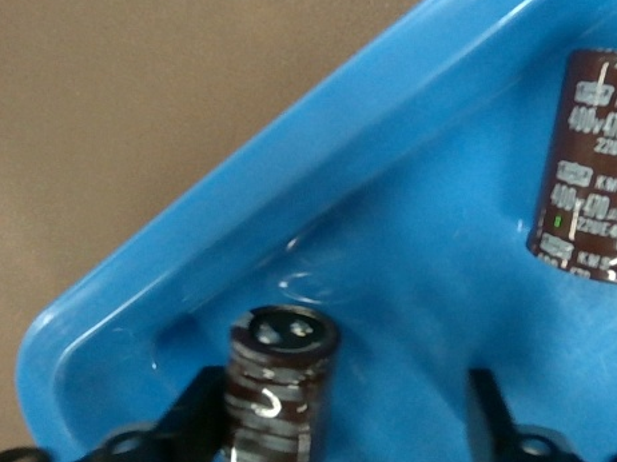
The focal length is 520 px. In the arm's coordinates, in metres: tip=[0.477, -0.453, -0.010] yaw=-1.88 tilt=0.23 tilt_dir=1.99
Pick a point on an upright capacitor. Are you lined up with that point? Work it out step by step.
Upright capacitor: at (278, 419)
Where the gripper would land: (345, 405)
Gap right in the picture ≈ -0.009 m
Gap up in the picture ≈ 0.017 m (as if seen from straight overhead; perspective puts the point's pixel below the landing spot)
Picture right, in the arm's axes = (cos(yaw), sin(yaw)) = (cos(-1.88), sin(-1.88)) = (-0.304, -0.953)
Picture up, in the arm's axes = (-sin(yaw), cos(yaw)) = (0.953, -0.304)
Move = gap right × picture right + gap up × picture up = -0.009 × (-0.304, -0.953) + 0.017 × (0.953, -0.304) = (0.019, 0.003) m
Goal = tip + move = (0.477, -0.453) + (0.019, 0.003) = (0.496, -0.450) m
Distance to move = √(0.019² + 0.003²) = 0.019 m
Lined up (within 0.02 m)? 0.019 < 0.02, so yes
